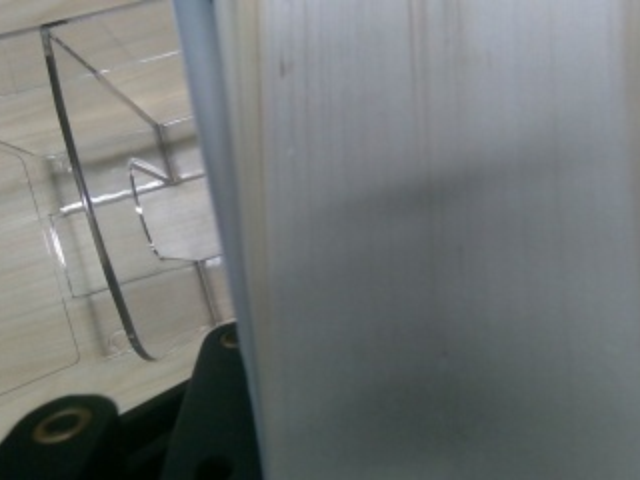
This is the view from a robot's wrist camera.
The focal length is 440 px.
Distance between the spot at (377, 287) and the book @ (453, 241) please
Use mm. A rough figure will do. Say it as you would aloud. Answer 'n/a' if you can't see it. -> Eleven millimetres.
